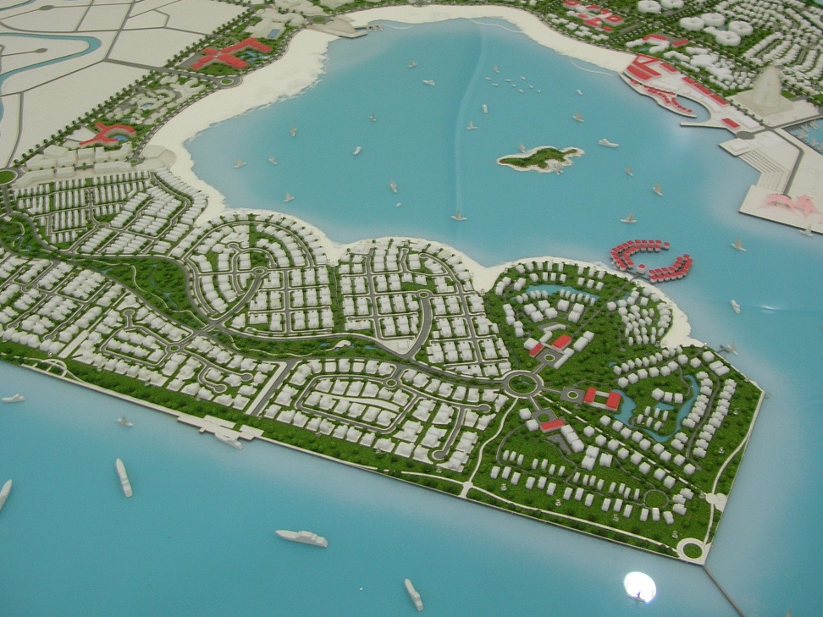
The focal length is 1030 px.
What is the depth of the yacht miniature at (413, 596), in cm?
101.9
